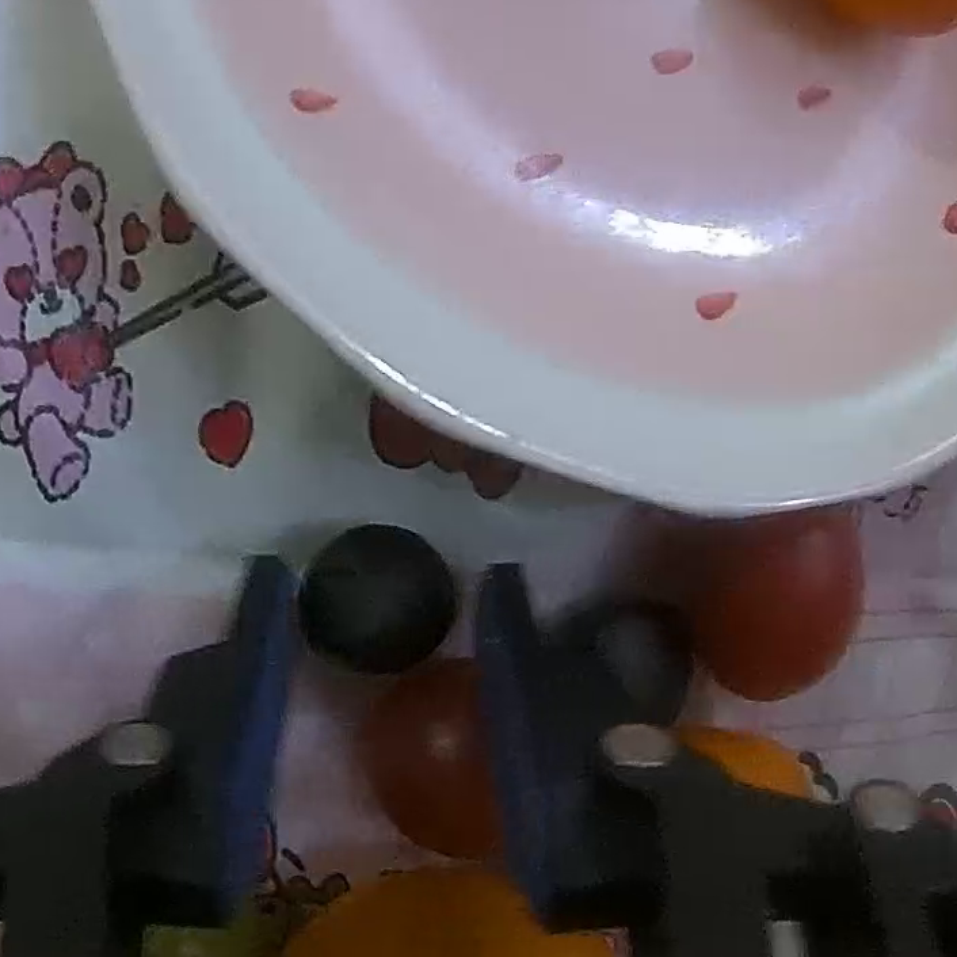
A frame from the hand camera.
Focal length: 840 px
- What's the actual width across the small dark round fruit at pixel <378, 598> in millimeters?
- A grasp on the small dark round fruit at pixel <378, 598> requires a jaw opening of about 22 millimetres.
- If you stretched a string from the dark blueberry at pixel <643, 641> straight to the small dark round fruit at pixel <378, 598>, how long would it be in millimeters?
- Measured point to point, the dark blueberry at pixel <643, 641> and the small dark round fruit at pixel <378, 598> are 45 millimetres apart.
